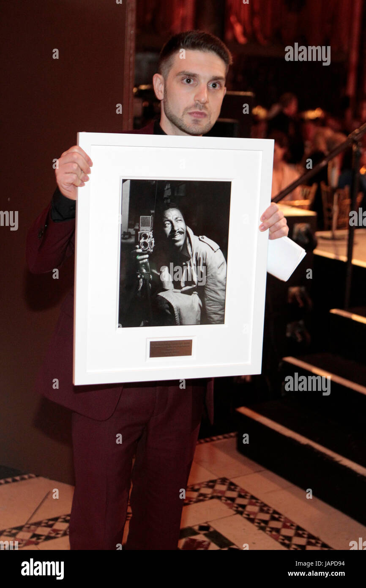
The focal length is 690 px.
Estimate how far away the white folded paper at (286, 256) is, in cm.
189.9
